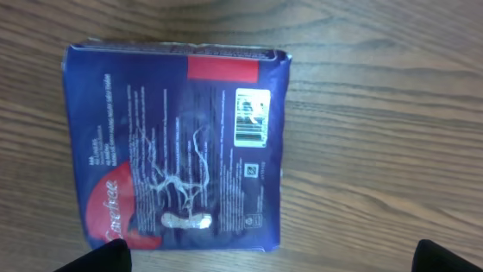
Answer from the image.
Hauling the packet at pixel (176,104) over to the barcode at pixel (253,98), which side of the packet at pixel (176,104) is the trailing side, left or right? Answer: left
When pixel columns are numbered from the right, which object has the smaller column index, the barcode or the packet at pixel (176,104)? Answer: the barcode
